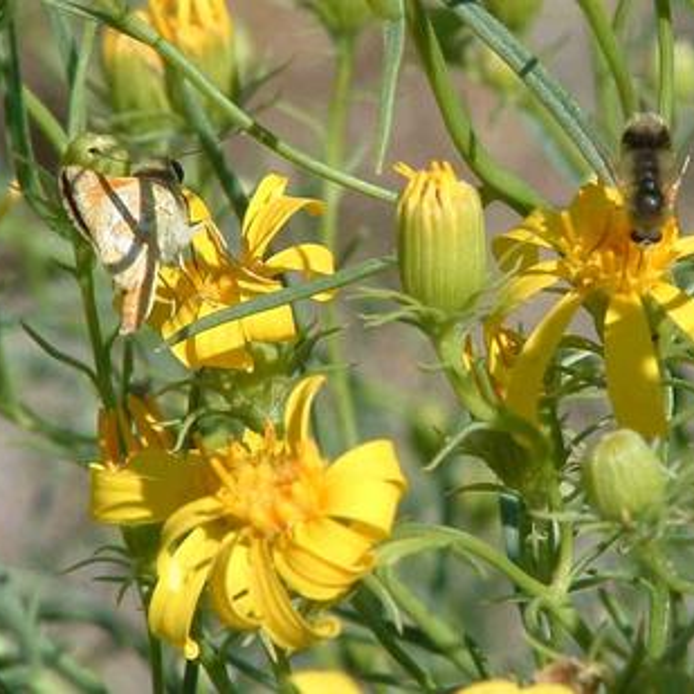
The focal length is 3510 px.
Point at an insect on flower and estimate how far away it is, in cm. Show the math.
Location: (131, 227)
Edges: (113, 176), (149, 311)
Size in pixels = √((149 - 113)² + (311 - 176)²) = 140 px
Actual size ≈ 1.2 cm
Distance = focal length · actual size / size in pixels = 3510 · 1.2 / 140 = 30.1 cm
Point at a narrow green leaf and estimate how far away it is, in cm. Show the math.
Location: (284, 297)
Edges: (167, 340), (394, 259)
Size in pixels = √((394 - 167)² + (340 - 259)²) = 241 px
Actual size ≈ 2.1 cm
Distance = focal length · actual size / size in pixels = 3510 · 2.1 / 241 = 30.6 cm
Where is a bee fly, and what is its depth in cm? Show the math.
Location: (647, 176)
Edges: (645, 113), (650, 243)
Size in pixels = √((650 - 645)² + (243 - 113)²) = 130 px
Actual size ≈ 1.2 cm
Distance = focal length · actual size / size in pixels = 3510 · 1.2 / 130 = 32.4 cm
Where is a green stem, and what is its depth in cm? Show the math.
Location: (329, 232)
Edges: (338, 34), (347, 443)
Size in pixels = √((347 - 338)² + (443 - 34)²) = 409 px
Actual size ≈ 4.6 cm
Distance = focal length · actual size / size in pixels = 3510 · 4.6 / 409 = 39.5 cm
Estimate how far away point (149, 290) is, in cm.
31.1
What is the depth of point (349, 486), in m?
0.297
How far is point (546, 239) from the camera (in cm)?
31.4
